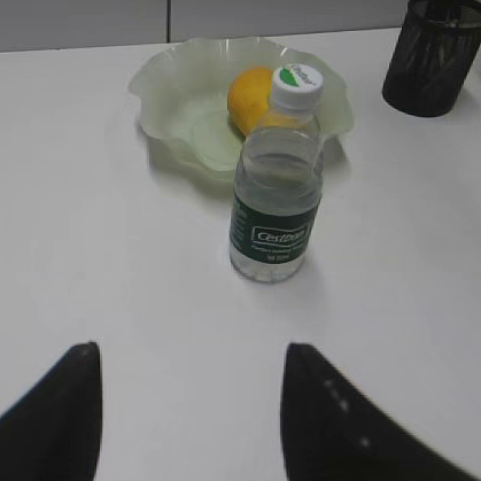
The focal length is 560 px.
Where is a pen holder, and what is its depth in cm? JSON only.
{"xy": [431, 60], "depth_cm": 56.7}
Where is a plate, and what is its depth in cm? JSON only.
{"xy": [168, 92], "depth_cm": 57.8}
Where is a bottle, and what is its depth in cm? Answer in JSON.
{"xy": [274, 208], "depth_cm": 38.7}
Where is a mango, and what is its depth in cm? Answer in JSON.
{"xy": [247, 92], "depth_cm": 54.2}
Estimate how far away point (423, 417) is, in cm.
37.4
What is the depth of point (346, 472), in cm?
7.9
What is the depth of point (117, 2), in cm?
65.5
